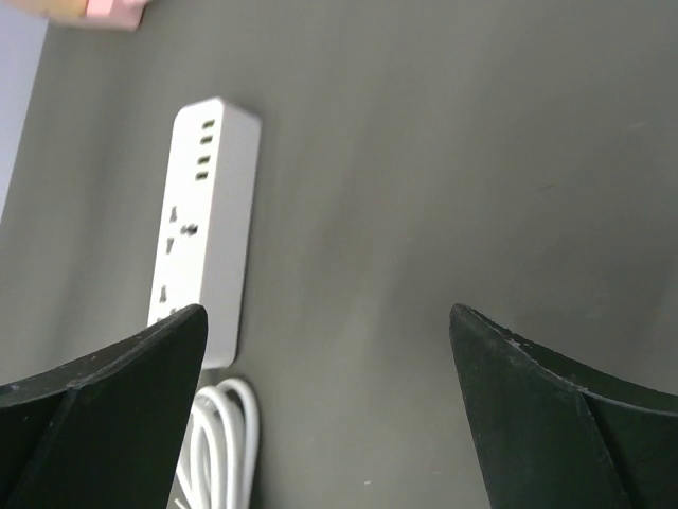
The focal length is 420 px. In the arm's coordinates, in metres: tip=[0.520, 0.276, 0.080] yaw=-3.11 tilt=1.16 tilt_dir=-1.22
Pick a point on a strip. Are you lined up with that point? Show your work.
Strip: pixel (207, 228)
Where the gripper would land, going straight down: (398, 320)
Gap right in the image ~ -0.100 m
Gap up in the image ~ 0.051 m
Image right, in the arm's axes = (cos(yaw), sin(yaw)) = (cos(-3.11), sin(-3.11)) = (-1.000, -0.032)
Image up, in the arm's axes = (-sin(yaw), cos(yaw)) = (0.032, -1.000)
Move = gap right * image right + gap up * image up = -0.100 * (-1.000, -0.032) + 0.051 * (0.032, -1.000) = (0.102, -0.048) m
New position = tip + move = (0.520, 0.276) + (0.102, -0.048) = (0.622, 0.228) m
Length of the move = sqrt(0.102**2 + (-0.048)**2) = 0.113 m
Lined up (within 0.02 m)? 0.113 >= 0.02, so no
